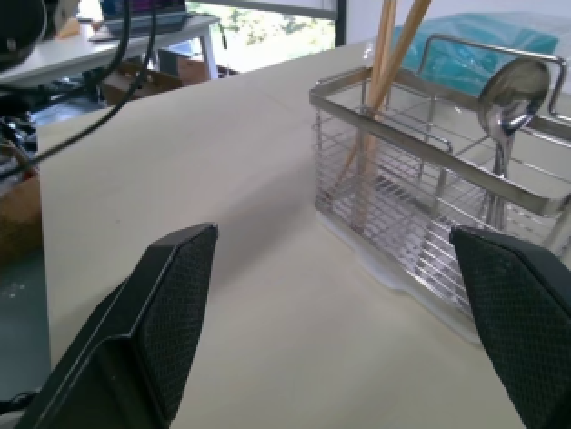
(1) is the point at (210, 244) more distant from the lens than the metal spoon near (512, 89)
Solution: No
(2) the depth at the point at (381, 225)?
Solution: ~30.9 cm
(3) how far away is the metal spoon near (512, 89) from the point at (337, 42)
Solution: ~106.4 cm
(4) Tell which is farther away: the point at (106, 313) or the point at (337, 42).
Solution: The point at (337, 42)
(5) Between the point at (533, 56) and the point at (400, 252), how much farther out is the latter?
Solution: ~8.3 cm
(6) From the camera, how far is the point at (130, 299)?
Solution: ~6.3 cm
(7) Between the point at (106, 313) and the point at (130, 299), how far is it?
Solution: ~0.4 cm
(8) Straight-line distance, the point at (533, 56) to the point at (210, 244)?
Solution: ~24.2 cm
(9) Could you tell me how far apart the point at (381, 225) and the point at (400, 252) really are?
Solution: ~2.7 cm
